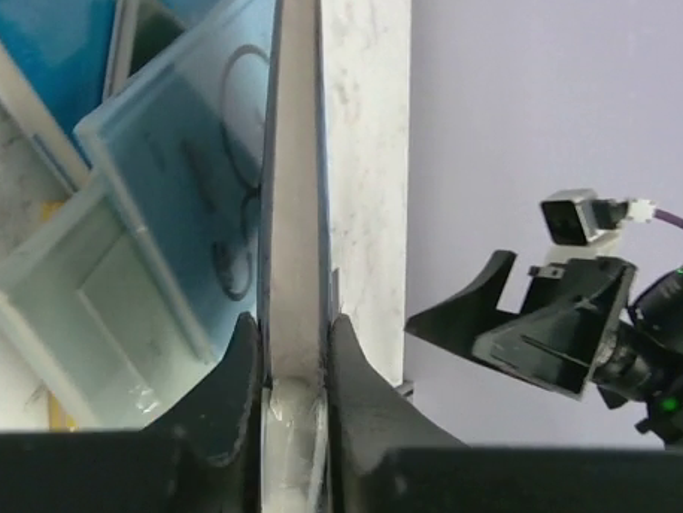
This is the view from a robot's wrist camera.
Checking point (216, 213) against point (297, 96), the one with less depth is point (297, 96).
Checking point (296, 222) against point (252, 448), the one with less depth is point (252, 448).
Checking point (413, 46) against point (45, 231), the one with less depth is point (45, 231).
